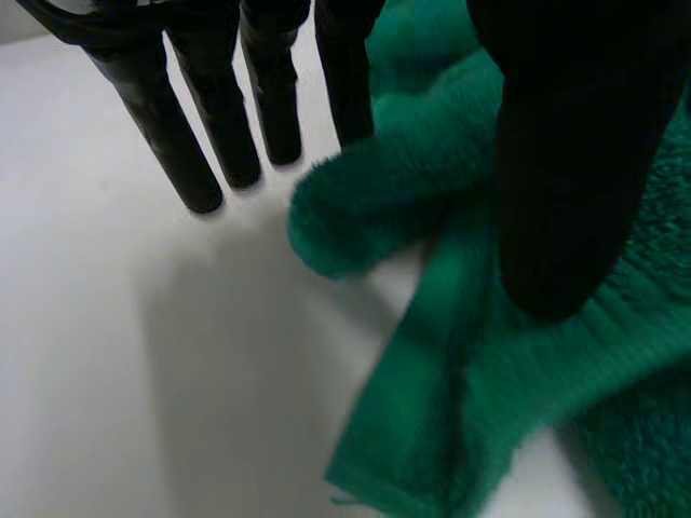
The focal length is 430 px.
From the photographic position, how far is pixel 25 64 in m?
0.491
